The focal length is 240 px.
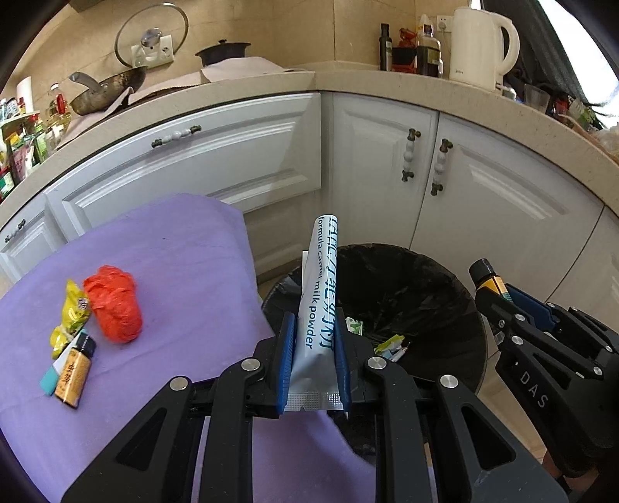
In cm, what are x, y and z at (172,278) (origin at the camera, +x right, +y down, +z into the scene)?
(-13.0, 1.7, 19.3)

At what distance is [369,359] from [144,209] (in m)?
0.378

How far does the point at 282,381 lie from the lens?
73 millimetres

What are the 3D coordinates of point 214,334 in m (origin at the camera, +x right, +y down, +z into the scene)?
(-0.070, 0.053, 0.153)

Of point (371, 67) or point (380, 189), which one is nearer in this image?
point (380, 189)

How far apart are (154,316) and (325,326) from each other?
15.1cm

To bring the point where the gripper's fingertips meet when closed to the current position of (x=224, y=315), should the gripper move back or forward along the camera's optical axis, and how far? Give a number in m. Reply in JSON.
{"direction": "forward", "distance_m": 0.035}

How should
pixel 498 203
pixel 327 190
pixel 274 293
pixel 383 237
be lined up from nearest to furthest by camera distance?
pixel 274 293, pixel 498 203, pixel 383 237, pixel 327 190

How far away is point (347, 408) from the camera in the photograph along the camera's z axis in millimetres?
65

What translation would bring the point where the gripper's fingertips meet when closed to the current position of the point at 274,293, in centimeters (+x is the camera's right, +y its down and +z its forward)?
(-4.5, 0.5, 15.3)

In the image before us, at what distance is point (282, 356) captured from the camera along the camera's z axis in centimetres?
8.4

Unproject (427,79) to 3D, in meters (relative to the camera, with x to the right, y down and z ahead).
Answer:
(0.198, -0.311, 0.283)

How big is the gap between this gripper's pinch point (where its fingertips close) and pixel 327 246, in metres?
0.043

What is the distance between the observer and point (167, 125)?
38.6cm

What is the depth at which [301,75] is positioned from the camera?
49.6 centimetres

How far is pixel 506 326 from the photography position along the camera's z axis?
0.095 metres

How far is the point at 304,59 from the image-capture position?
26.87 inches

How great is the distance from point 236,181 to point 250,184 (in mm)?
43

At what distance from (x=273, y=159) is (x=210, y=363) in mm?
568

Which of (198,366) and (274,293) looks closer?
(198,366)

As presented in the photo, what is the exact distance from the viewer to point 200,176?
0.508 metres

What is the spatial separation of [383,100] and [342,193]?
0.333 meters

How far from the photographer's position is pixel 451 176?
1.222 feet

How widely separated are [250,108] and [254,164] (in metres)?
0.152

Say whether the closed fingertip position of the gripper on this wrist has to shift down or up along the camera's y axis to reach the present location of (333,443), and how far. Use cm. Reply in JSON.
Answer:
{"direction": "down", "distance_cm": 6.7}

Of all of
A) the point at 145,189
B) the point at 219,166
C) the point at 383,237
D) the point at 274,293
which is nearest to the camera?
the point at 274,293

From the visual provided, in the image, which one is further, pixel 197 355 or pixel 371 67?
pixel 371 67
